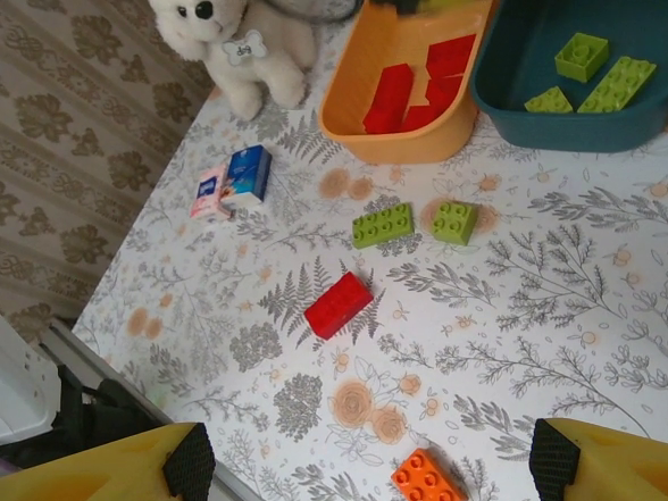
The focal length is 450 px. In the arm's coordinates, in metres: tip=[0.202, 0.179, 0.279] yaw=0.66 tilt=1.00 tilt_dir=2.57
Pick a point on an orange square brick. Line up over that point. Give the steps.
Orange square brick: pixel (428, 489)
Spot straight below the gripper: (553, 478)
Offset right in the image: about -0.084 m
Offset up in the image: about -0.003 m
Image right, in the arm's axes = (cos(yaw), sin(yaw)) = (cos(0.66), sin(0.66)) = (0.790, 0.613)
Image up, in the arm's axes = (-sin(yaw), cos(yaw)) = (-0.613, 0.790)
Move = offset right * image right + offset up * image up = -0.084 * (0.790, 0.613) + (-0.003) * (-0.613, 0.790) = (-0.065, -0.054) m
Target = tip + move = (0.202, 0.179) + (-0.065, -0.054) = (0.137, 0.125) m
Length of the move = sqrt((-0.065)^2 + (-0.054)^2) = 0.085 m
Lined up before the move (within 0.02 m)? 0.085 >= 0.02, so no
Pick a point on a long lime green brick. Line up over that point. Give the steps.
Long lime green brick: pixel (382, 225)
Spot straight below the gripper: (553, 478)
Offset right in the image: about -0.112 m
Offset up in the image: about 0.232 m
Image right, in the arm's axes = (cos(yaw), sin(yaw)) = (cos(0.66), sin(0.66)) = (0.790, 0.613)
Image up, in the arm's axes = (-sin(yaw), cos(yaw)) = (-0.613, 0.790)
Move = offset right * image right + offset up * image up = -0.112 * (0.790, 0.613) + 0.232 * (-0.613, 0.790) = (-0.231, 0.115) m
Target = tip + move = (0.202, 0.179) + (-0.231, 0.115) = (-0.029, 0.294) m
Length of the move = sqrt((-0.231)^2 + 0.115^2) = 0.258 m
Lined up before the move (within 0.02 m)? 0.258 >= 0.02, so no
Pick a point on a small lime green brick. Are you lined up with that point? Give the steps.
Small lime green brick: pixel (454, 222)
Spot straight below the gripper: (553, 478)
Offset right in the image: about -0.038 m
Offset up in the image: about 0.208 m
Image right, in the arm's axes = (cos(yaw), sin(yaw)) = (cos(0.66), sin(0.66)) = (0.790, 0.613)
Image up, in the arm's axes = (-sin(yaw), cos(yaw)) = (-0.613, 0.790)
Move = offset right * image right + offset up * image up = -0.038 * (0.790, 0.613) + 0.208 * (-0.613, 0.790) = (-0.158, 0.141) m
Target = tip + move = (0.202, 0.179) + (-0.158, 0.141) = (0.044, 0.320) m
Length of the move = sqrt((-0.158)^2 + 0.141^2) = 0.212 m
Lined up (within 0.02 m)? 0.212 >= 0.02, so no
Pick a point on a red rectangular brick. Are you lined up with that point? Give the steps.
Red rectangular brick: pixel (337, 305)
Spot straight below the gripper: (553, 478)
Offset right in the image: about -0.159 m
Offset up in the image: about 0.157 m
Image right, in the arm's axes = (cos(yaw), sin(yaw)) = (cos(0.66), sin(0.66)) = (0.790, 0.613)
Image up, in the arm's axes = (-sin(yaw), cos(yaw)) = (-0.613, 0.790)
Move = offset right * image right + offset up * image up = -0.159 * (0.790, 0.613) + 0.157 * (-0.613, 0.790) = (-0.222, 0.027) m
Target = tip + move = (0.202, 0.179) + (-0.222, 0.027) = (-0.020, 0.206) m
Length of the move = sqrt((-0.222)^2 + 0.027^2) = 0.224 m
Lined up (within 0.02 m)? 0.224 >= 0.02, so no
